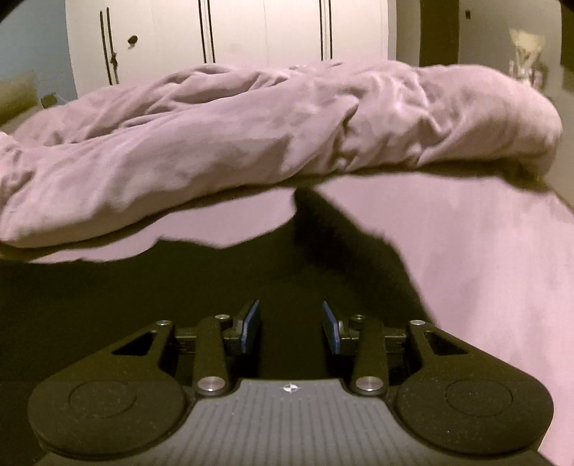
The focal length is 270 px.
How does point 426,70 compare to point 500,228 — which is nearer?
point 500,228

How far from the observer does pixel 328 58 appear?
1.501 m

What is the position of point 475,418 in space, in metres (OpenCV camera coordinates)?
(0.039, 0.037, 0.037)

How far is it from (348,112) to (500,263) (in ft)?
0.889

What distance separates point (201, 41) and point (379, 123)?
1.750m

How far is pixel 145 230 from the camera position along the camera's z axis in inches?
12.21

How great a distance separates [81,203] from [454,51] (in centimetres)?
338.0

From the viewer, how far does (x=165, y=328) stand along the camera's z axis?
83mm

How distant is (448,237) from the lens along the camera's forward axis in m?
0.250

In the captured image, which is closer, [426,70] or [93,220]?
[93,220]

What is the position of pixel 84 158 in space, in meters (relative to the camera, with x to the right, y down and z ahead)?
(-0.311, -0.127, 0.299)

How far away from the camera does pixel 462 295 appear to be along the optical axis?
19.5cm

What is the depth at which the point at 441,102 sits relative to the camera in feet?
1.059

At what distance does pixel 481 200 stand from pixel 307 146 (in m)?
0.251

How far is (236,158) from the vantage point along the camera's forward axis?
1.021 ft

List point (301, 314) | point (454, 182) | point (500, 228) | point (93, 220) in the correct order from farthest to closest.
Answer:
1. point (454, 182)
2. point (93, 220)
3. point (500, 228)
4. point (301, 314)

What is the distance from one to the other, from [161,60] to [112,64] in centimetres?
43.4

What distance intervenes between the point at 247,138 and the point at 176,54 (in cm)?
177.5

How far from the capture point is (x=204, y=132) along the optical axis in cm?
30.0

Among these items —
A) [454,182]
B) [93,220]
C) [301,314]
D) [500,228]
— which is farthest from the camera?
[454,182]

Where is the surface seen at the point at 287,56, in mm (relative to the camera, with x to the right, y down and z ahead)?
(-21, -1262, 1492)

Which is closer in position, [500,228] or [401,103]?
[500,228]

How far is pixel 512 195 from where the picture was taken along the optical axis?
0.303 metres
